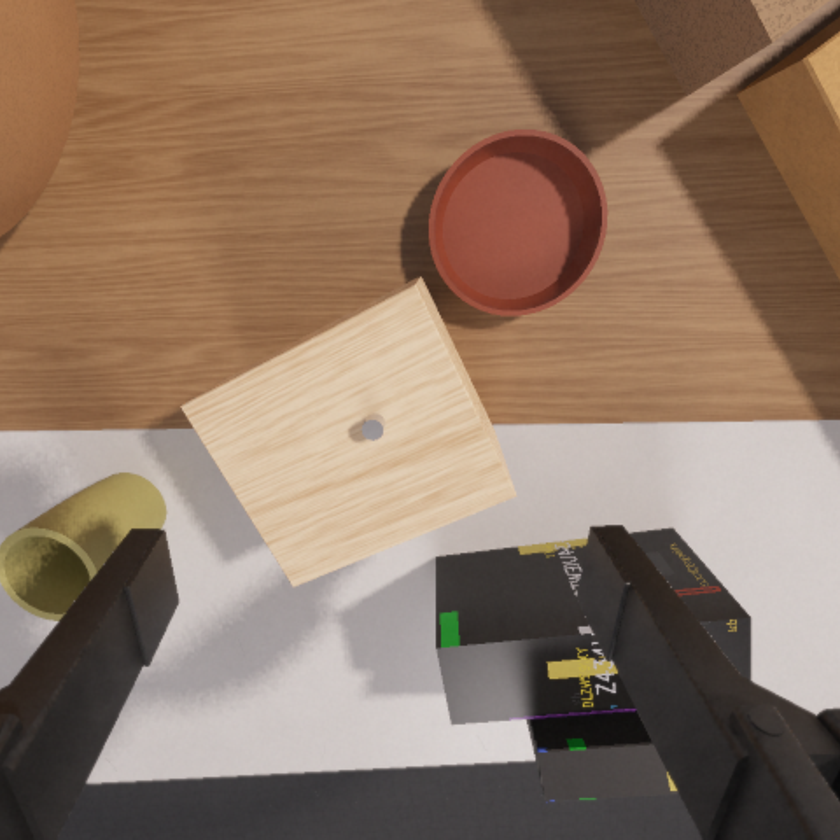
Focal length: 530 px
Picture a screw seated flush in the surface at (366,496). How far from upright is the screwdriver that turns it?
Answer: 0 deg.
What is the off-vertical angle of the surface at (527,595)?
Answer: 0 deg.
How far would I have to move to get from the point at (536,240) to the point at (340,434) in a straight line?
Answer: 109 mm.
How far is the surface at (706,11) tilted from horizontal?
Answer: 90 deg.
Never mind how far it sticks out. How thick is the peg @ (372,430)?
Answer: 7 mm.
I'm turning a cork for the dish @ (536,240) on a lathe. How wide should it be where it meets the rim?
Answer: 60 mm.
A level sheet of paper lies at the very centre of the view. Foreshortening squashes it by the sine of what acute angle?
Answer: 73 deg.
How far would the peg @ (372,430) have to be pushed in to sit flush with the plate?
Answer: 7 mm.
